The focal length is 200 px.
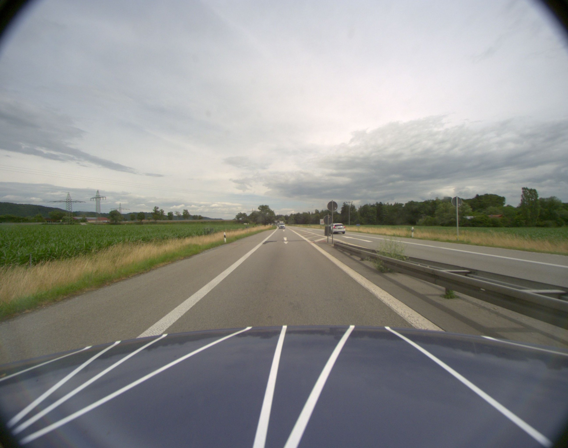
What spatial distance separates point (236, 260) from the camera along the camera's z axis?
9.34 metres

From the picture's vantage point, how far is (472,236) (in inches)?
1136

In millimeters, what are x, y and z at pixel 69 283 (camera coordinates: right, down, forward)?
(-8392, 2247, 7773)

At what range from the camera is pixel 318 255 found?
10.1 m

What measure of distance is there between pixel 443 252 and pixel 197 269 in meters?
12.0

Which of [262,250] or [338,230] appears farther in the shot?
[338,230]

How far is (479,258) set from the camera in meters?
8.53

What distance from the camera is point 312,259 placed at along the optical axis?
30.2 feet

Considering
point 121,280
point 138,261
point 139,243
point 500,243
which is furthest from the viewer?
point 500,243

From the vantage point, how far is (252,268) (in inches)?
300

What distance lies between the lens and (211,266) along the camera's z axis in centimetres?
816

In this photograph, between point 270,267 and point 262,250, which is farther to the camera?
point 262,250

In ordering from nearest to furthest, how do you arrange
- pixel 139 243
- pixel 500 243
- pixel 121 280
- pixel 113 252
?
pixel 121 280
pixel 113 252
pixel 139 243
pixel 500 243

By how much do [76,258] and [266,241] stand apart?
13107 mm

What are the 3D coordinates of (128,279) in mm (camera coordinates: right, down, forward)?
(-4993, 1689, 6361)

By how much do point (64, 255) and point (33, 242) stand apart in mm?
11489

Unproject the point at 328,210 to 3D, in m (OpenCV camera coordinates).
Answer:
(3.07, -1.10, 14.27)

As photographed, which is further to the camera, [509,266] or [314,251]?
[314,251]

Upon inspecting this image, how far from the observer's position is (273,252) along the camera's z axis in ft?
37.9

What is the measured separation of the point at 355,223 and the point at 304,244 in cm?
2053

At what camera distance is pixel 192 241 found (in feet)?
70.4

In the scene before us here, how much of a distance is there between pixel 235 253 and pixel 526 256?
14.0 m

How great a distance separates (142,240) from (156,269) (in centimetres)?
1432
